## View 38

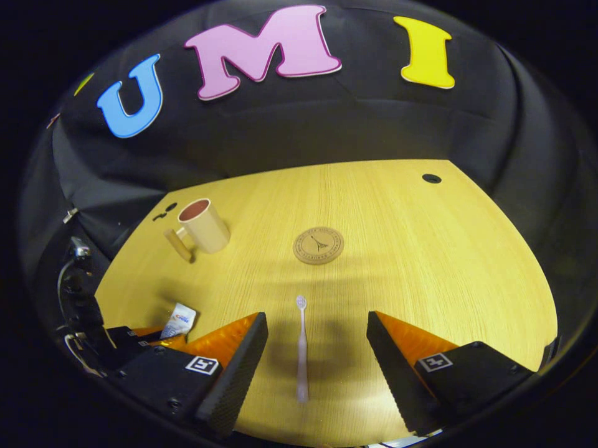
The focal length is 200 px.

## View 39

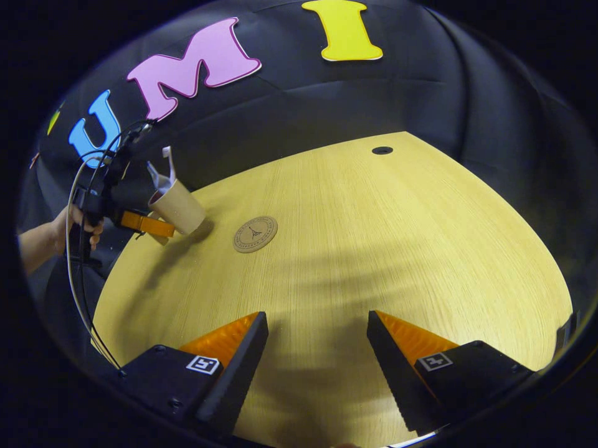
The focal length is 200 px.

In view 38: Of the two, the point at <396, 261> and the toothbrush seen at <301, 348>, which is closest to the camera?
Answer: the toothbrush seen at <301, 348>
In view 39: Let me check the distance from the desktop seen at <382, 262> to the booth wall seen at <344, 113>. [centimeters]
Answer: 46.8 centimeters
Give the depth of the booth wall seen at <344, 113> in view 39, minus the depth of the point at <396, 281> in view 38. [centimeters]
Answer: 20.7 centimeters
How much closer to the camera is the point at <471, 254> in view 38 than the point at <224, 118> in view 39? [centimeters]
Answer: 20.7 centimeters
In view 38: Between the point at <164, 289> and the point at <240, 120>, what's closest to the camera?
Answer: the point at <164, 289>
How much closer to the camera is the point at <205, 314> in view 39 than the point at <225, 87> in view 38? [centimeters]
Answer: 11.8 centimeters
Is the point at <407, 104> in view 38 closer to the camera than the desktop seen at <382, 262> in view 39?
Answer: no
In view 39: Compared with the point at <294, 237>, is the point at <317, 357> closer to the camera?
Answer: yes
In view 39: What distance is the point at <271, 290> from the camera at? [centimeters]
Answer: 24.6 centimeters
